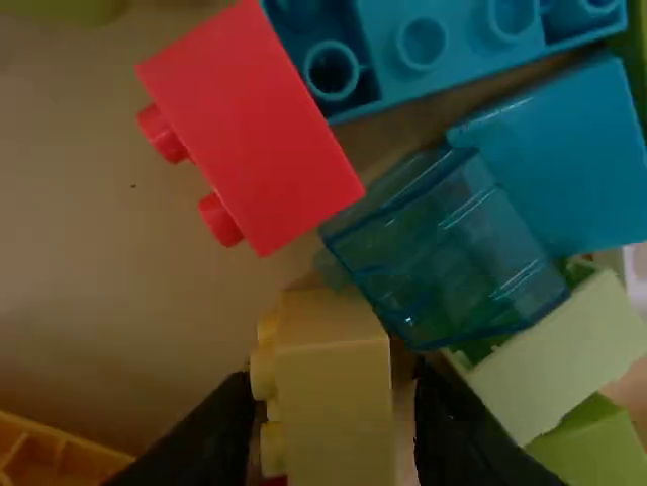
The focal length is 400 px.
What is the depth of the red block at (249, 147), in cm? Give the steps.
True span ≈ 3.1 cm
Edges: (181, 37), (303, 233)
Span in the image = √((303 − 181)² + (233 − 37)²) = 231 px
Depth = focal length × true span ÷ span in the image = 400 × 3.1 ÷ 231 = 5.4 cm
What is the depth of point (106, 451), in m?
0.09
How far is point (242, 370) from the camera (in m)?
0.10
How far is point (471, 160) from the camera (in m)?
0.07
